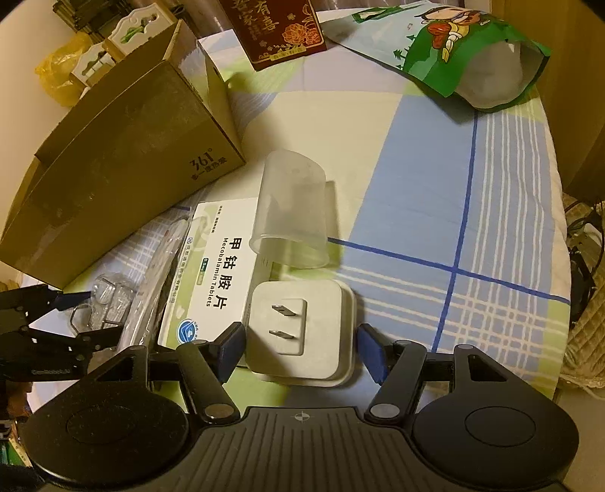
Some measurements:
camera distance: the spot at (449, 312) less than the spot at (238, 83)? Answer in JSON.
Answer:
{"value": true}
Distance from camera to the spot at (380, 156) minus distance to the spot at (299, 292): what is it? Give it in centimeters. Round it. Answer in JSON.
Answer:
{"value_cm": 8}
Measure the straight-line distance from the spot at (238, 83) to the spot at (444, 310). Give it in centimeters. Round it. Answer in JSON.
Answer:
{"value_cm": 37}
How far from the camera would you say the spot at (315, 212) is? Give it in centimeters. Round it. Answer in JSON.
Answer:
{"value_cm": 18}
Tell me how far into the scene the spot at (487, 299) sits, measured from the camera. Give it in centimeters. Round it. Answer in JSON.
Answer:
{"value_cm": 15}
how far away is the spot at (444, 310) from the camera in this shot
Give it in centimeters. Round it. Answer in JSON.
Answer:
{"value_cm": 15}
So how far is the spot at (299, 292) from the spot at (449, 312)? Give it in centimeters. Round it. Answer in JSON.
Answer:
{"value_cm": 9}
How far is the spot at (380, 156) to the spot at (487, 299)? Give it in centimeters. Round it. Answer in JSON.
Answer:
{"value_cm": 14}
